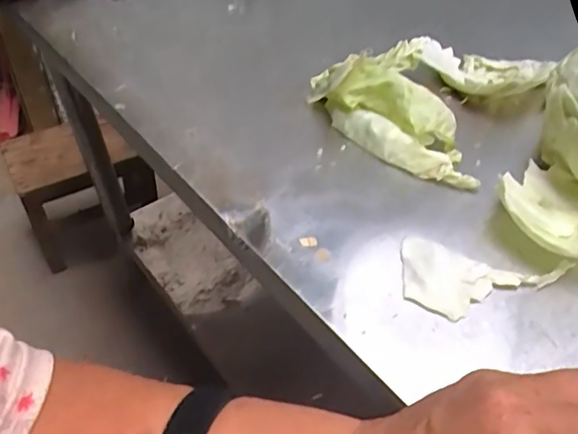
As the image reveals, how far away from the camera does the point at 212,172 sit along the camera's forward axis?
15.47 inches

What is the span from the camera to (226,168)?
395 millimetres

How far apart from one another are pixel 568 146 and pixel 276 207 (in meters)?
0.20

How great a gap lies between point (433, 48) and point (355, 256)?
253 mm

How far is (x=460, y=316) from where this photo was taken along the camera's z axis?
0.31 meters

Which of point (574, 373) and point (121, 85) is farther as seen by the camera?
point (121, 85)

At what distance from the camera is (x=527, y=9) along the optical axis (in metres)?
0.97

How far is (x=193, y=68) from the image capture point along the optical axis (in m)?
0.49

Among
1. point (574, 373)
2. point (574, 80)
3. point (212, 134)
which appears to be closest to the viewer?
point (574, 373)

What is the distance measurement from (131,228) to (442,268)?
3.224 feet

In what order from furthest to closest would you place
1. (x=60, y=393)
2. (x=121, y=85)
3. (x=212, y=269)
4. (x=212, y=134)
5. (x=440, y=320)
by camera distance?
1. (x=212, y=269)
2. (x=121, y=85)
3. (x=212, y=134)
4. (x=440, y=320)
5. (x=60, y=393)

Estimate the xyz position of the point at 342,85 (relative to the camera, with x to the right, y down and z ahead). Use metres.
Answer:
(0.042, -0.103, 0.421)

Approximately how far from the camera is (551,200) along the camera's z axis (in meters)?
0.38

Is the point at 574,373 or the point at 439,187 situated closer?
the point at 574,373

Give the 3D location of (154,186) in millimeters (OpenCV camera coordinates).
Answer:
(-313, -71, 1255)

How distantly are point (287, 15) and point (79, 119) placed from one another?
47.7 centimetres

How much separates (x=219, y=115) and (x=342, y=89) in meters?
0.10

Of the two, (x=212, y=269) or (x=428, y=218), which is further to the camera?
(x=212, y=269)

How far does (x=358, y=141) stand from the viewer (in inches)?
16.30

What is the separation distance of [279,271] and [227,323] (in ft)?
2.38

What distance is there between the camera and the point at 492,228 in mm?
371

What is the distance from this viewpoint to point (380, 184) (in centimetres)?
39.0

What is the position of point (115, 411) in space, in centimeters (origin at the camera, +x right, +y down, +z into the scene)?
(-8.3, 9.3, 25.9)
